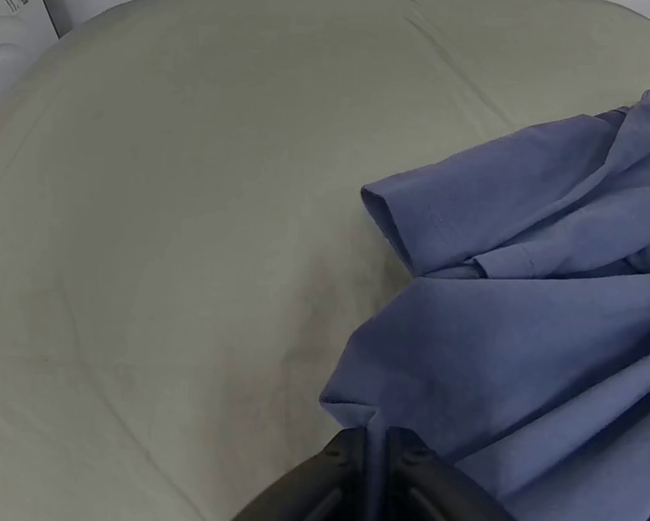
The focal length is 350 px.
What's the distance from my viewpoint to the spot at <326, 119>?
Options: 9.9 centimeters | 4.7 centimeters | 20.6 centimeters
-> 20.6 centimeters
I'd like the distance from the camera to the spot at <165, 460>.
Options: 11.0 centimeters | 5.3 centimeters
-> 11.0 centimeters
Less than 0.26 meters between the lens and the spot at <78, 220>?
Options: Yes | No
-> Yes
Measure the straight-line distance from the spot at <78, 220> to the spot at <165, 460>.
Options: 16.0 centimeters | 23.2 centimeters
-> 16.0 centimeters
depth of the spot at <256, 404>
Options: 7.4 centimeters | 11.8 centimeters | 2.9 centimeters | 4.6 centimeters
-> 11.8 centimeters
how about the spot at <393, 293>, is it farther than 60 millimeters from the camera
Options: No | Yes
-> Yes
